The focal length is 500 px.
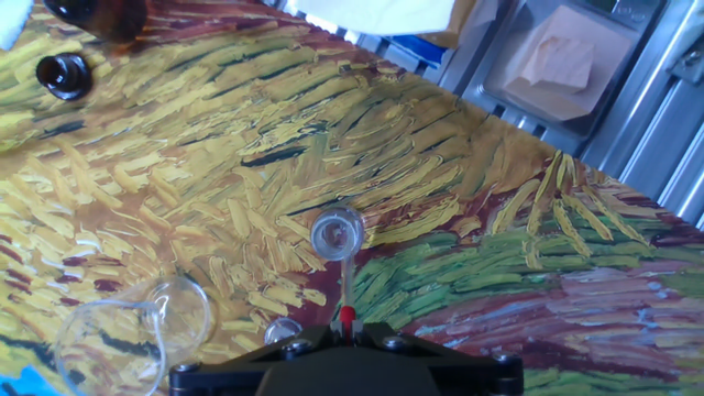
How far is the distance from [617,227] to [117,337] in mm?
476

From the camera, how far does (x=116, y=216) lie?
1.560 ft

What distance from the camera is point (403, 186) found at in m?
0.455

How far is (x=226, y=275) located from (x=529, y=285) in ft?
0.920

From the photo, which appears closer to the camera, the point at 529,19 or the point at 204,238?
the point at 529,19

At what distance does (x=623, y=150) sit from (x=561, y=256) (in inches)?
4.26

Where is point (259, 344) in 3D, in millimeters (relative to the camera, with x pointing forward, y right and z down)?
(472, -91, 143)

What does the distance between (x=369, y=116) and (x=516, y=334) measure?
0.787 ft

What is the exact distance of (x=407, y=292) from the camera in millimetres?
459

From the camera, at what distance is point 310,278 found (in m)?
0.465

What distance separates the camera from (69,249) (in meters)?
0.481

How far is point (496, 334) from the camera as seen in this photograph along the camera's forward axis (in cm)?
45.4

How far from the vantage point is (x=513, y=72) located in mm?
416

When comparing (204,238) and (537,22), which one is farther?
(204,238)

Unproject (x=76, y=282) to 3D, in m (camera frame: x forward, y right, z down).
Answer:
(0.482, -0.269, 0.085)

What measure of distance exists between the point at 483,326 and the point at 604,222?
0.464 feet

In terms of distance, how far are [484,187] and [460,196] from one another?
0.023 meters

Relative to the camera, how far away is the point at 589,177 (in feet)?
1.450

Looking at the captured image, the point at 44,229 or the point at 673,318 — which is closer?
the point at 673,318

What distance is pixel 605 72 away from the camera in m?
0.361

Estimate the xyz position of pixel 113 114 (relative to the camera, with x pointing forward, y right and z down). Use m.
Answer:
(0.470, -0.227, -0.074)
